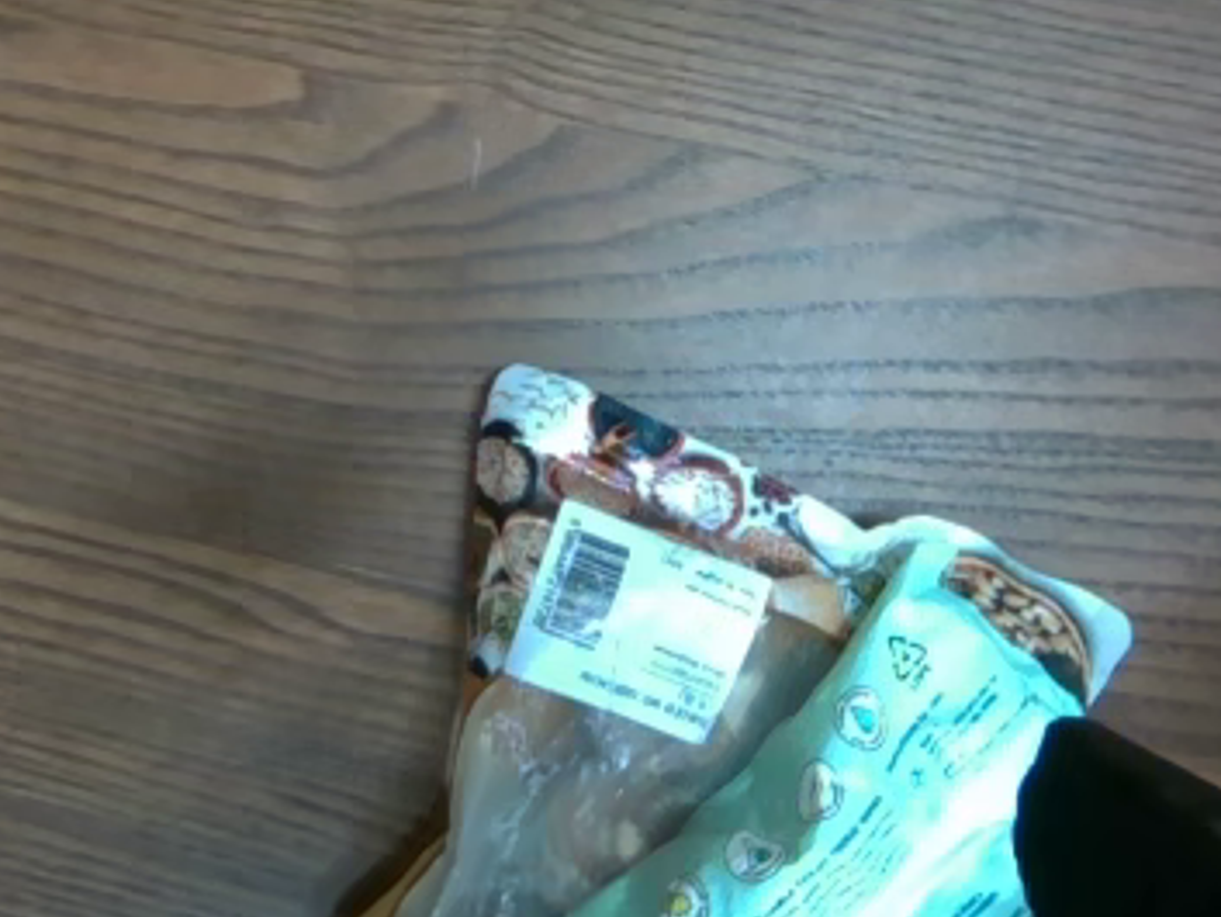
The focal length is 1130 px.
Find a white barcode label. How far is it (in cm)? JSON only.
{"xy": [645, 610], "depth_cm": 24.0}
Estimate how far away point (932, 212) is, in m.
0.28
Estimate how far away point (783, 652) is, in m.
0.24
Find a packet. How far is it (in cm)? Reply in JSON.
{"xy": [776, 679], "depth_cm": 24.1}
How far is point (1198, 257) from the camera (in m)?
0.27
